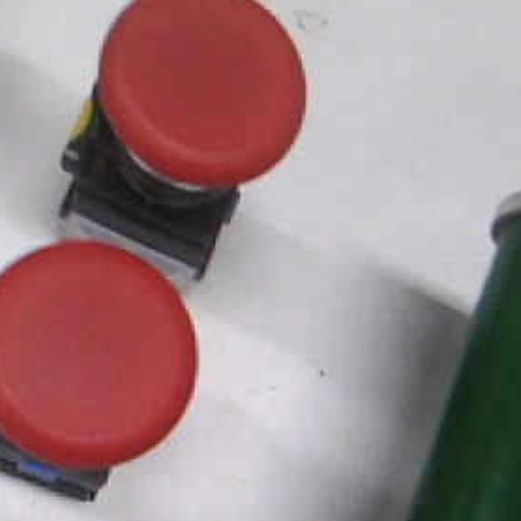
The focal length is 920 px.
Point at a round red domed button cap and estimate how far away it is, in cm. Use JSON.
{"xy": [203, 74], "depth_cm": 16.5}
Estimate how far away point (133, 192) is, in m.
0.20
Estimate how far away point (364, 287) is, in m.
0.25
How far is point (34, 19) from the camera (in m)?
0.24
